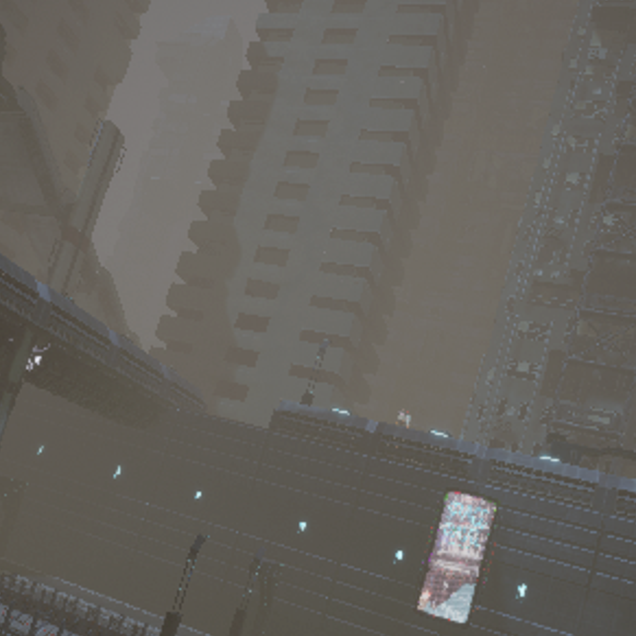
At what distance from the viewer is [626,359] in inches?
1895

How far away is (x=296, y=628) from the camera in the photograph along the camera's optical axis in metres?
35.4

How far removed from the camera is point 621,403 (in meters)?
48.0

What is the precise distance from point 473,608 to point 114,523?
21.1 meters

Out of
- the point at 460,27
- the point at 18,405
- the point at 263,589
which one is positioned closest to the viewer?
the point at 263,589

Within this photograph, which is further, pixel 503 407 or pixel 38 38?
pixel 38 38

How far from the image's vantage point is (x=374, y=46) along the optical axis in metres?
65.6

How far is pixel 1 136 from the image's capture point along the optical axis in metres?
46.9

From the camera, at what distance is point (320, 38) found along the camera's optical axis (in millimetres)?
67491

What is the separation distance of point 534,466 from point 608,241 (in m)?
22.6

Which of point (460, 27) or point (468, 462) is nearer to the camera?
point (468, 462)

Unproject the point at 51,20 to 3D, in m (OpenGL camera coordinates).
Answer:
(-23.45, 25.11, -64.29)

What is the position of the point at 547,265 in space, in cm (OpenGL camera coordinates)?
(1665, 326, -5448)

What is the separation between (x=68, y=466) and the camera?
42.3 meters

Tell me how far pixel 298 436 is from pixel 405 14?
1657 inches

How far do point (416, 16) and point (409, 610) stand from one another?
50763 mm

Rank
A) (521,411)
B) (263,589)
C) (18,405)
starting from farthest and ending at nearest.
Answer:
1. (521,411)
2. (18,405)
3. (263,589)

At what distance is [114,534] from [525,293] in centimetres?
3406

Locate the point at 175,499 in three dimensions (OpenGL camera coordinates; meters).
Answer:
(-8.47, -10.91, -39.77)

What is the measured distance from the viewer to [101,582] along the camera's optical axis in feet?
128

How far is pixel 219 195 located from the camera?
64.2m

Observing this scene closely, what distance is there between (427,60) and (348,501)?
135ft

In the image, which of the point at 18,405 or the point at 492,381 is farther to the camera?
the point at 492,381
